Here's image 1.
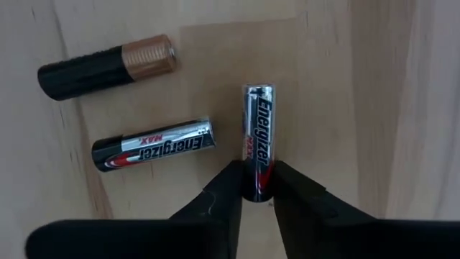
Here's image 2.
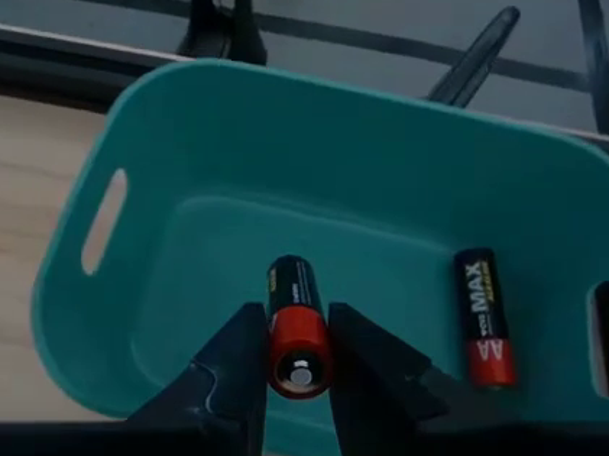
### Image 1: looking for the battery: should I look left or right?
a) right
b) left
b) left

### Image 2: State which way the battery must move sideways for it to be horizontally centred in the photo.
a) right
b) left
b) left

